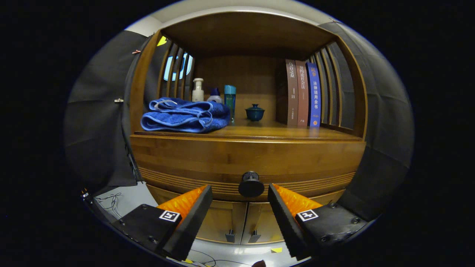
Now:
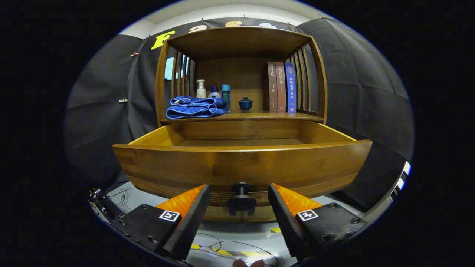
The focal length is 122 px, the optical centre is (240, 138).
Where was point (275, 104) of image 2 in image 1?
[295, 115]
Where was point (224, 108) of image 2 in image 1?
[226, 118]
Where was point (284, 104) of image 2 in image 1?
[306, 116]
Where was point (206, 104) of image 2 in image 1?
[197, 110]
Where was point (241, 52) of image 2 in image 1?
[252, 48]
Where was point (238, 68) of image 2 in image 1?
[246, 68]
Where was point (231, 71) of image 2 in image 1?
[238, 71]
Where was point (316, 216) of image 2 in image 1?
on the gripper
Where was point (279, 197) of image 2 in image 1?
on the gripper
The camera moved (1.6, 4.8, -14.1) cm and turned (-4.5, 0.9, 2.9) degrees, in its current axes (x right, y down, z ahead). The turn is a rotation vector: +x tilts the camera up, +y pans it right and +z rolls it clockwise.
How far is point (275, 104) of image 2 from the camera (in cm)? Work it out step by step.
In image 1: (295, 115)
Lens distortion: too large to triangulate
Estimated depth ≈ 50.1 cm
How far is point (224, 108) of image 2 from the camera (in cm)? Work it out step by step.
In image 1: (226, 118)
Lens distortion: too large to triangulate
Estimated depth ≈ 46.3 cm
